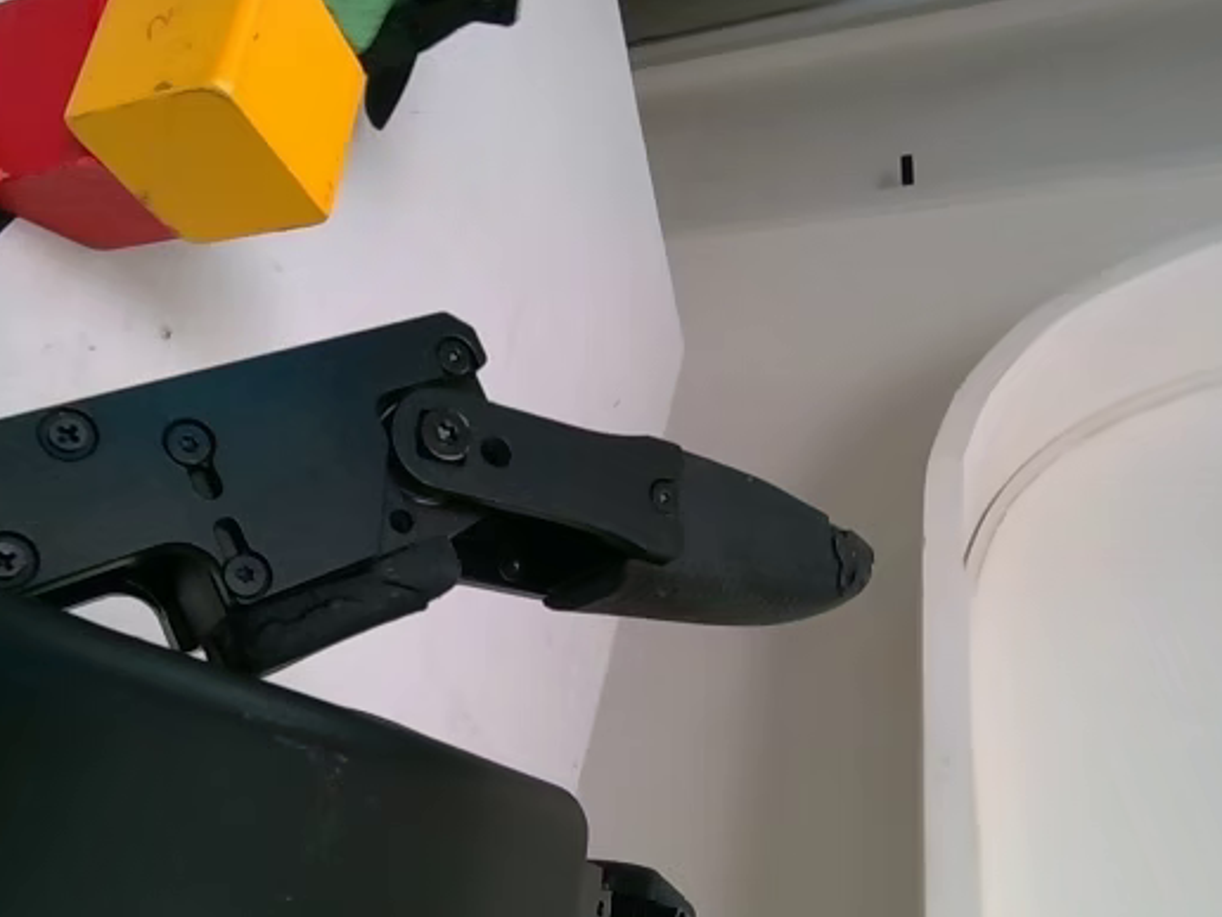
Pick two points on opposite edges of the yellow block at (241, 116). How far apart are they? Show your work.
Actual size ≈ 6.6 cm
Edge pixels: (67, 116), (354, 116)
Size in the image = 354 - 67 = 287 px
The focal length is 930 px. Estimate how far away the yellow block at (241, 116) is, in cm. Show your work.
Distance = focal length * actual size / size in the image = 930 * 6.6 / 287 = 21.4 cm
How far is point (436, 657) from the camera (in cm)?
51.4
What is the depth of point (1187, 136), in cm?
126.7
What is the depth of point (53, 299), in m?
0.271
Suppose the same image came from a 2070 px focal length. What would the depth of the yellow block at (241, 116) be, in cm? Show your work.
Distance = focal length * actual size / size in the image = 2070 * 6.6 / 287 = 47.6 cm
